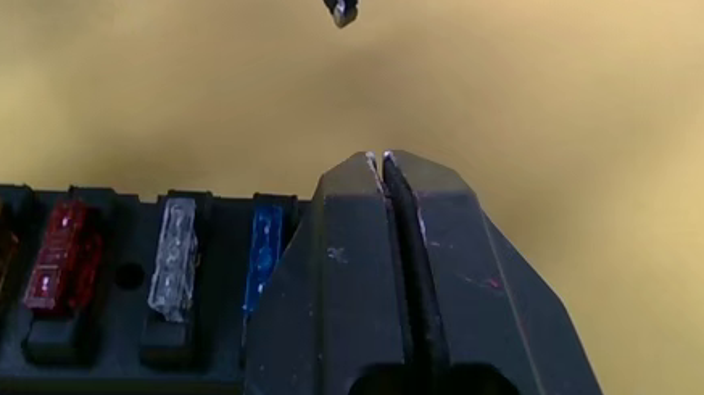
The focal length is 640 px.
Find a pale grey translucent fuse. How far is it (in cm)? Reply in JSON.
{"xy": [171, 289], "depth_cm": 9.3}
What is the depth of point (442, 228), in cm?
7.2
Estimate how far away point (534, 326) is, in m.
0.063
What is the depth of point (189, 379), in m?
0.091
